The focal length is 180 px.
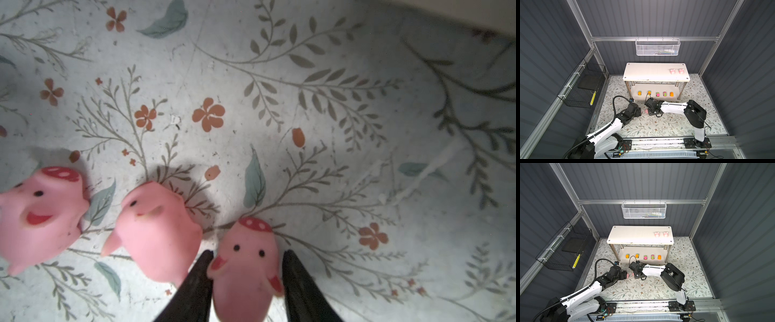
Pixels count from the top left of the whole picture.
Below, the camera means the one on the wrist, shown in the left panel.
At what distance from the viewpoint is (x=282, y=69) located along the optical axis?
0.090m

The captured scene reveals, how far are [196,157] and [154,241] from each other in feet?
0.137

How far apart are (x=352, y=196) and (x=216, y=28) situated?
0.349 ft

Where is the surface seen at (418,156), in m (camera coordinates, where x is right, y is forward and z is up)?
(0.083, 0.088, 0.000)

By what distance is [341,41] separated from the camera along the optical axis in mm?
87

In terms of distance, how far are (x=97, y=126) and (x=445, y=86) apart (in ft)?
0.590

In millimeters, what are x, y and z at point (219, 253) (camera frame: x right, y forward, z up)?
(-14, 86, -43)

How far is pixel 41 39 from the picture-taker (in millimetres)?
101

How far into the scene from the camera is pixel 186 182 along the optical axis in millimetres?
101

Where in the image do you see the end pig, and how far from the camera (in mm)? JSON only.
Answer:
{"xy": [245, 267], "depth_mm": 80}

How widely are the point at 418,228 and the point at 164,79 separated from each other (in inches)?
5.91

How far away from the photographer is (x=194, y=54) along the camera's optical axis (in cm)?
9.4

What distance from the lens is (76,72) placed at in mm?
101

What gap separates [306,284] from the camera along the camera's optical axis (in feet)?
0.223

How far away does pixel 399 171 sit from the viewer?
90 mm
